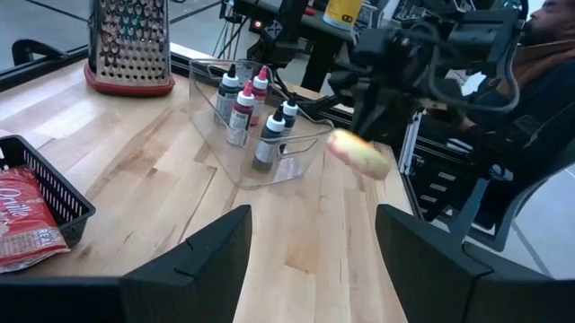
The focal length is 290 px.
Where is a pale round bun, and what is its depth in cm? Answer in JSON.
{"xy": [352, 149], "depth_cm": 32.1}
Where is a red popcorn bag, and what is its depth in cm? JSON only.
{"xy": [32, 241], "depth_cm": 22.5}
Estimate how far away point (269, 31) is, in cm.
59.2
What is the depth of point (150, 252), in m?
0.329
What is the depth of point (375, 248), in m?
0.444
